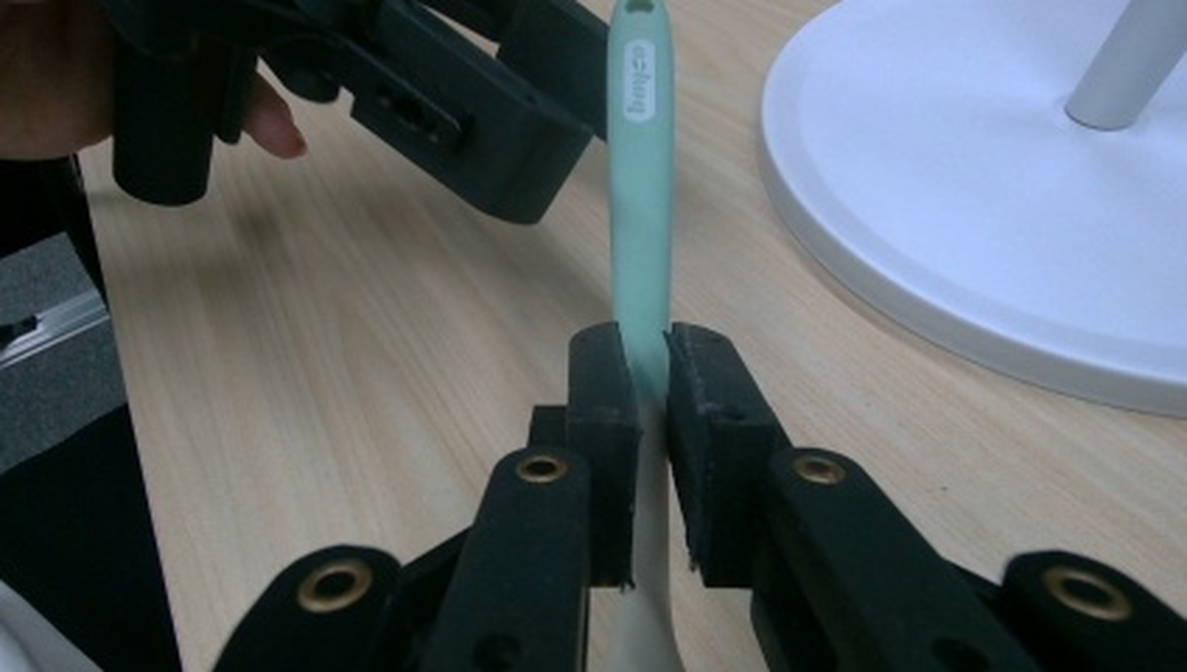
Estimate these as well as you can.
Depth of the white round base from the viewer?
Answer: 190 mm
